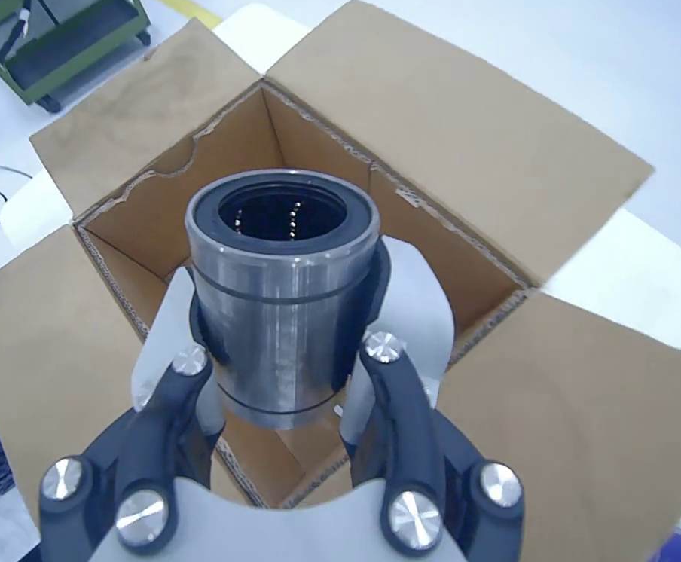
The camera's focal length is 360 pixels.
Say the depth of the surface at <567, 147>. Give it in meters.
0.270 m
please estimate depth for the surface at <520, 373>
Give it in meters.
0.218 m
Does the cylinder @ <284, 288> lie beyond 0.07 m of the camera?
yep
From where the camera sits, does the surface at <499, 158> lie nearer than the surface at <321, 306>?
nope
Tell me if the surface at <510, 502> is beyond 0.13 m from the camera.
nope
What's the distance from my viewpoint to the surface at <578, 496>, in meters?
0.166 m
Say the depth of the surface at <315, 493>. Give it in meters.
0.223 m
